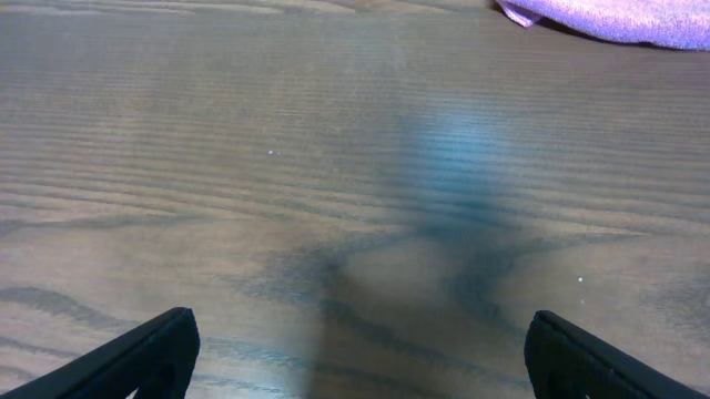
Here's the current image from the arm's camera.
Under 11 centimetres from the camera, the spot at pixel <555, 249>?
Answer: no
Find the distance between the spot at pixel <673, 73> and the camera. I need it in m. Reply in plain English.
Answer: The spot at pixel <673, 73> is at a depth of 0.242 metres.
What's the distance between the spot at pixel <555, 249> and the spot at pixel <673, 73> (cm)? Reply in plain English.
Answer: Going straight from the spot at pixel <555, 249> to the spot at pixel <673, 73> covers 16.1 centimetres.
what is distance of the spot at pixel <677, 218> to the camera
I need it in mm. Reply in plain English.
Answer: In this image, the depth of the spot at pixel <677, 218> is roughly 201 millimetres.
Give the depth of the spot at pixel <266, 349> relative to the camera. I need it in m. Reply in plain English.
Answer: The spot at pixel <266, 349> is at a depth of 0.187 metres.
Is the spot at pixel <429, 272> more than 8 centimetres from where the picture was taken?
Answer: yes
